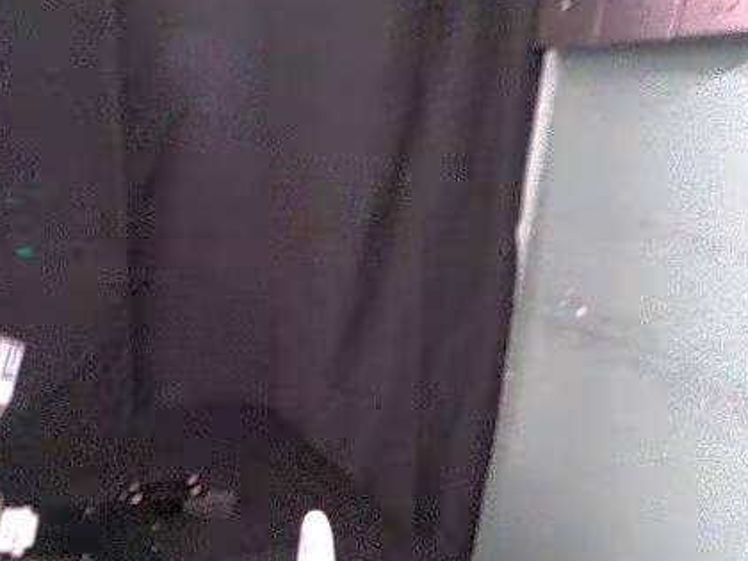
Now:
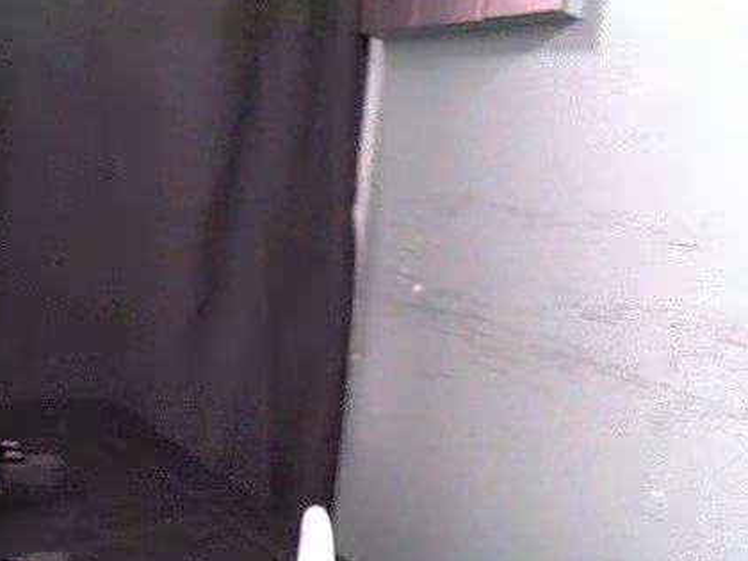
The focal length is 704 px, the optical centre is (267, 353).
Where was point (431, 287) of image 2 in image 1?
[597, 312]
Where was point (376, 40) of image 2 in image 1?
[552, 52]
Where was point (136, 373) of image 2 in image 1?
[289, 380]
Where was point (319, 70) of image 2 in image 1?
[488, 85]
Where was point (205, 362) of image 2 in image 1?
[356, 373]
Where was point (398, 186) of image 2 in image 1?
[565, 204]
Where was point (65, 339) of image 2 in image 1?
[225, 347]
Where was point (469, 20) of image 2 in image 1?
[659, 38]
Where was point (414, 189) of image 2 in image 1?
[583, 209]
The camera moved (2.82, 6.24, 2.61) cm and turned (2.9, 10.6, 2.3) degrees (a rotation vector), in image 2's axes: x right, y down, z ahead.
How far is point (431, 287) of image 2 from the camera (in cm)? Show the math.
In image 1: (597, 312)
Lens distortion: small
With the camera's turn undone = (597, 312) rotated by (-2.9, -10.6, -2.3) degrees = (448, 339)
Disparity in y = 339 - 287 = 52 px
Pixels from centre = 339 - 353 = -14 px
Depth = (focal length * move down - pixels from centre * move ahead) / disparity = (704 * 6.24 - (-14) * 2.61) / 52 = (4392.96 - (-36.54)) / 52 = 4429.5 / 52 = 85.2 cm
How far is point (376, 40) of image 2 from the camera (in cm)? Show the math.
In image 1: (552, 52)
Lens distortion: small
With the camera's turn undone = (552, 52) rotated by (-2.9, -10.6, -2.3) degrees = (395, 100)
Disparity in y = 100 - 40 = 60 px
Pixels from centre = 100 - 353 = -253 px
Depth = (focal length * move down - pixels from centre * move ahead) / disparity = (704 * 6.24 - (-253) * 2.61) / 60 = (4392.96 - (-660.33)) / 60 = 5053.29 / 60 = 84.2 cm
